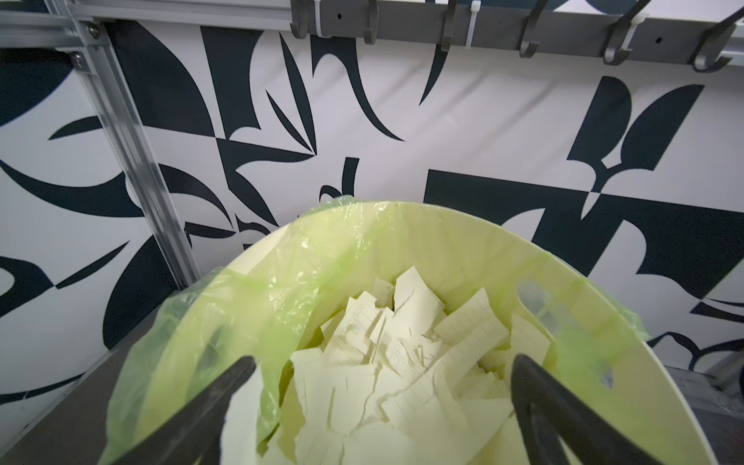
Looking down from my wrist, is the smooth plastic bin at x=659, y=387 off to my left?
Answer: No
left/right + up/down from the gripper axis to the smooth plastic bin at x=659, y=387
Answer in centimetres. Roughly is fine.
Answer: right by 15, down by 4
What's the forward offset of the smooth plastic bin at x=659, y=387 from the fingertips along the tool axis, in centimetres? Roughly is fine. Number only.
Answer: 2
